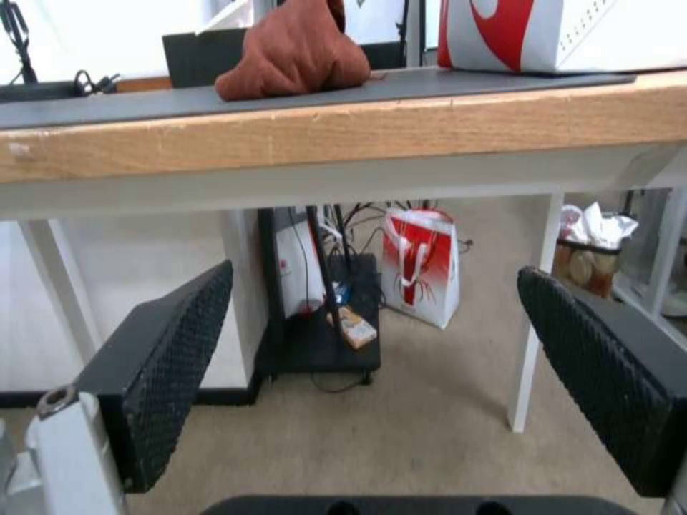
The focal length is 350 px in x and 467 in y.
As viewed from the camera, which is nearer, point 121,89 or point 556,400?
point 121,89

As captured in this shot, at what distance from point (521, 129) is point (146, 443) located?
0.660ft

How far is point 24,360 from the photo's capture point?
1154 millimetres

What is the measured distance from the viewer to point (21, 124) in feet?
0.76

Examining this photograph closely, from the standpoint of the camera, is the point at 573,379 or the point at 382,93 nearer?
the point at 573,379

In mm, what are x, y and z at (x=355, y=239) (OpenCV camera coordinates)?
(63, -81, 2005)

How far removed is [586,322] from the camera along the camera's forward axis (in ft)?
0.29

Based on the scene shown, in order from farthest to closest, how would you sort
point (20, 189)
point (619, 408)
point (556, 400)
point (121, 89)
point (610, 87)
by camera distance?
point (556, 400) > point (121, 89) > point (20, 189) > point (610, 87) > point (619, 408)

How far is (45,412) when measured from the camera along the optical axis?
6.1 centimetres

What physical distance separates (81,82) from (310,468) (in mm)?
885

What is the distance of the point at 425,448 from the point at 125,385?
1037mm

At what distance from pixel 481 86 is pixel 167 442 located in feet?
0.76

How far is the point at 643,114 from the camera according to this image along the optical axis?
0.18m

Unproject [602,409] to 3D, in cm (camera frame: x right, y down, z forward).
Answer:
(6.4, 2.8, 8.6)

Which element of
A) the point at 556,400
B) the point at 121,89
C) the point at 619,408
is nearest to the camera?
the point at 619,408

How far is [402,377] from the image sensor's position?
1.21m

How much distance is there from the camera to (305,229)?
4.017ft

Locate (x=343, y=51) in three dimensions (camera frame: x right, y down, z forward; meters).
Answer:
(-0.001, -0.122, 0.273)

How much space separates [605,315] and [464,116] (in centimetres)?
12.4

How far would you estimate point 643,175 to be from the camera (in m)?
0.22

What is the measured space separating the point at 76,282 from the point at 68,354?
0.24 metres

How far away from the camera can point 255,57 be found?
261 millimetres

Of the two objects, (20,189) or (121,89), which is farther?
(121,89)
